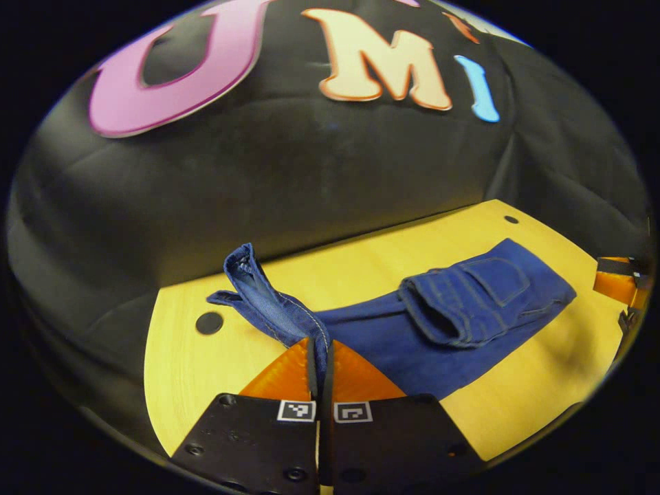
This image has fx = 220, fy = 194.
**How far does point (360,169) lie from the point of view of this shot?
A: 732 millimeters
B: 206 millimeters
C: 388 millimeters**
C

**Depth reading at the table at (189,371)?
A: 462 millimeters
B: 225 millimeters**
B

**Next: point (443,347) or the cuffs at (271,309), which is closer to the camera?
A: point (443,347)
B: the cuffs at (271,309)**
B

